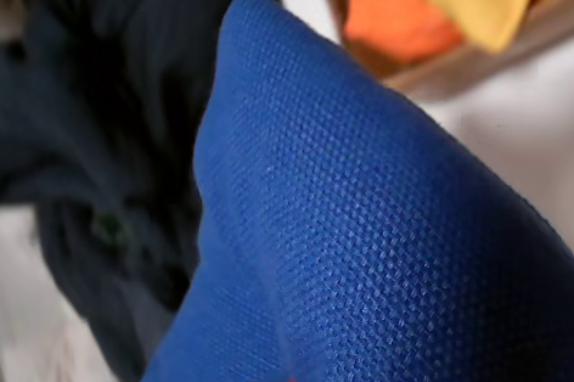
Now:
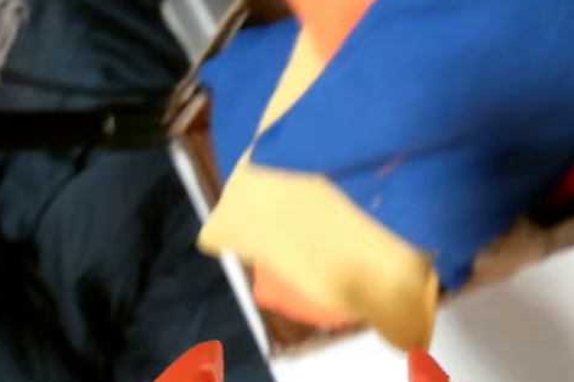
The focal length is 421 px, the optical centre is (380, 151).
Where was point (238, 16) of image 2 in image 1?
out of view
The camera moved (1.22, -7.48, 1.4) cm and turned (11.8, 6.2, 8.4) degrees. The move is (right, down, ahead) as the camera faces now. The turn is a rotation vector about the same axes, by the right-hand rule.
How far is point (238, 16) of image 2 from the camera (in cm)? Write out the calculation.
In image 1: out of view, so can't triangulate
Depth by eye ≈ 19.1 cm
